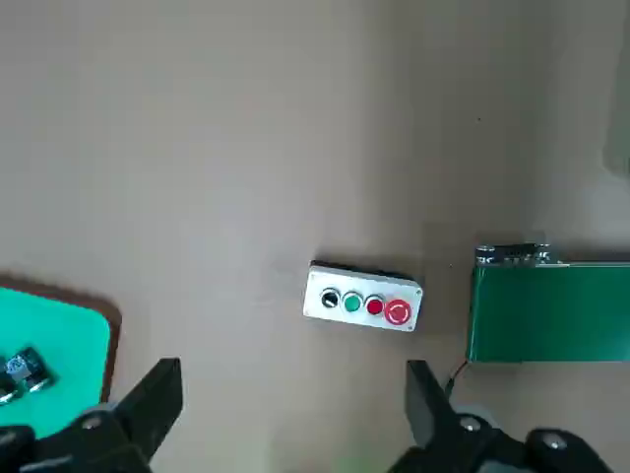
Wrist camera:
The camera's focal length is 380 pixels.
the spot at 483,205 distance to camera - 605 millimeters.
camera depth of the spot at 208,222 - 613 millimeters.
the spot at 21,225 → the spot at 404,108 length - 638 millimeters.
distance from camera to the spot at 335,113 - 579 millimeters.
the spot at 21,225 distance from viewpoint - 615 millimeters.
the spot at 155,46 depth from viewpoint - 561 millimeters.
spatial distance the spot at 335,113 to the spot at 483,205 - 275 millimeters.
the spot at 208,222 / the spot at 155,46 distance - 271 millimeters.
